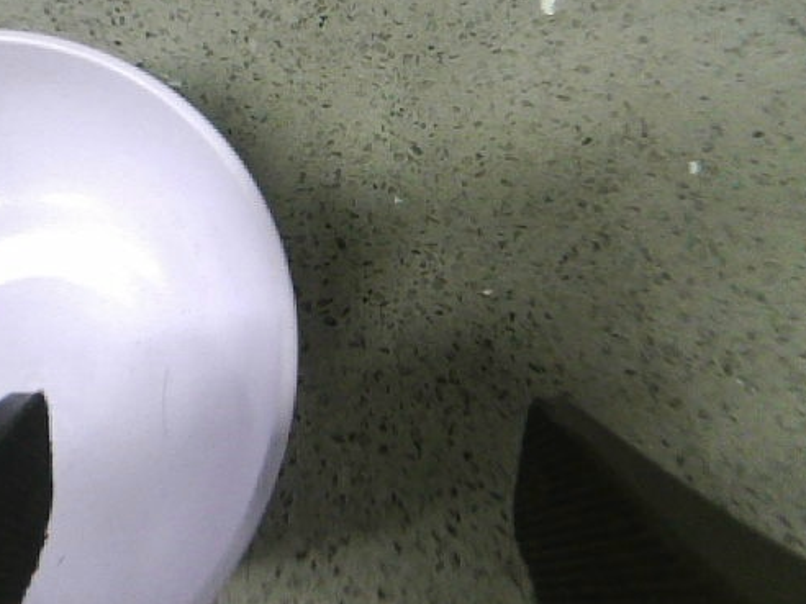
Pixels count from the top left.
Q1. Looking down the gripper's axis, how far ahead of the tips is the bowl (centimeters)? Number only.
A1. 8.8

Q2. How far laterally do the gripper fingers have to travel to be aligned with the bowl (centimeters)? Number only. Positive means right.
A2. -6.9

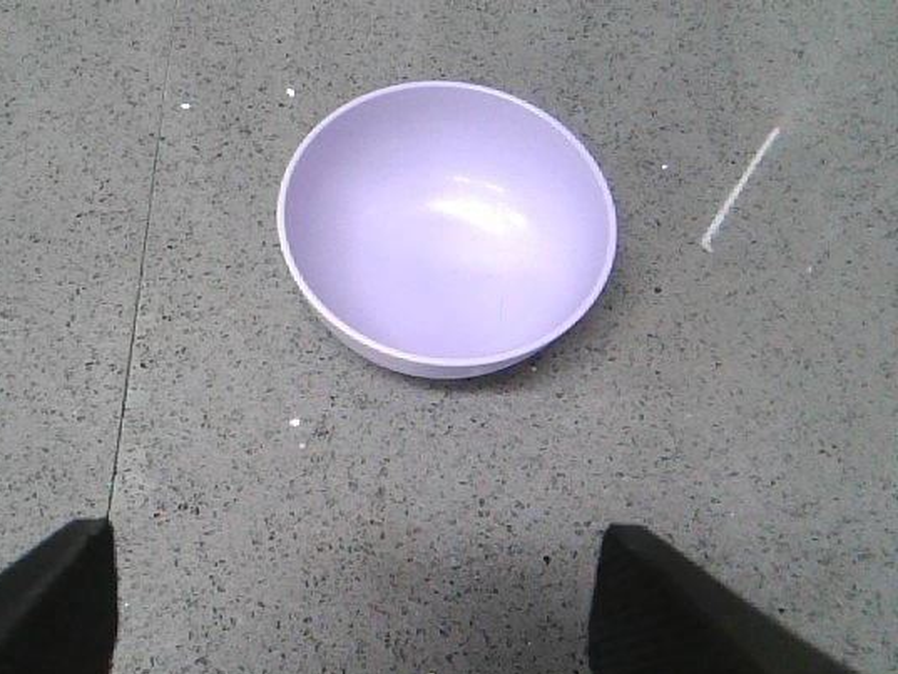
Q3. Looking down the gripper's axis, how far ahead of the tips is the bowl (centimeters)? Number only.
A3. 27.3

Q4. How far laterally do the gripper fingers have to travel to be aligned with the bowl (centimeters)? Number only. Positive means right.
A4. 4.1

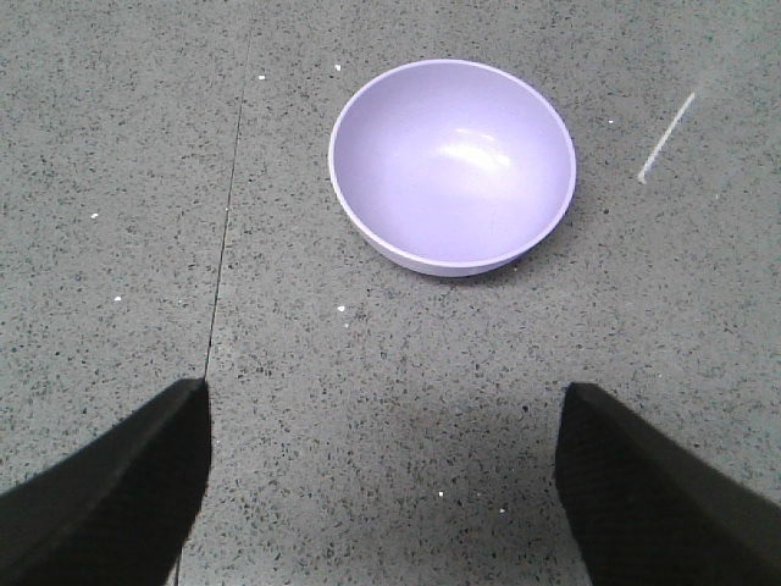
Q5. Looking down the gripper's axis, how far ahead of the tips is the bowl (centimeters)? Number only.
A5. 27.3

Q6. How far laterally do the gripper fingers have to travel to be aligned with the bowl (centimeters)? Number only. Positive means right.
A6. 4.1

